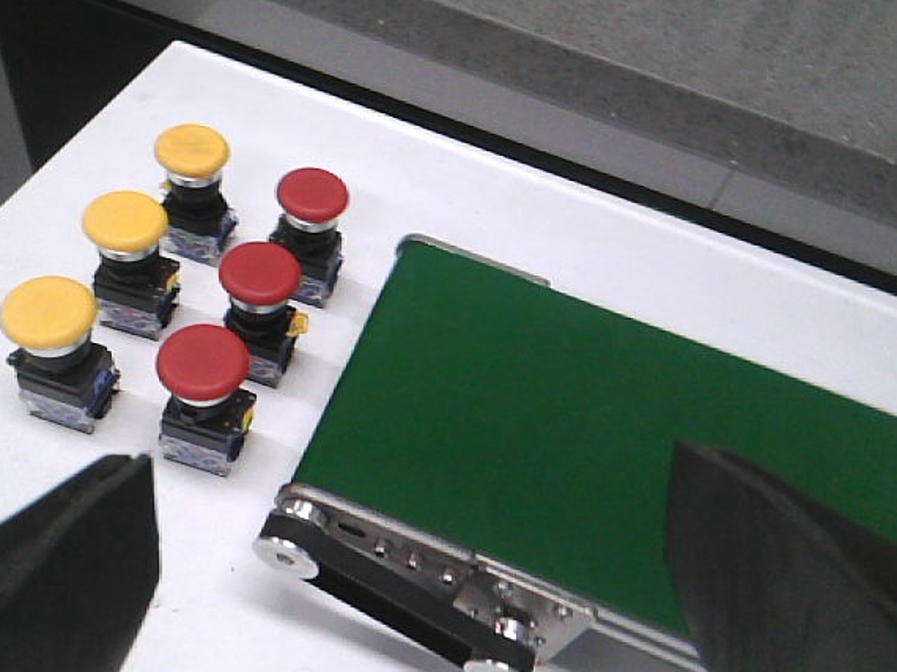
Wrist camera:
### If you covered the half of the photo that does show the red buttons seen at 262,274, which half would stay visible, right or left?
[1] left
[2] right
[2] right

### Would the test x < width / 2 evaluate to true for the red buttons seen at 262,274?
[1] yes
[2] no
[1] yes

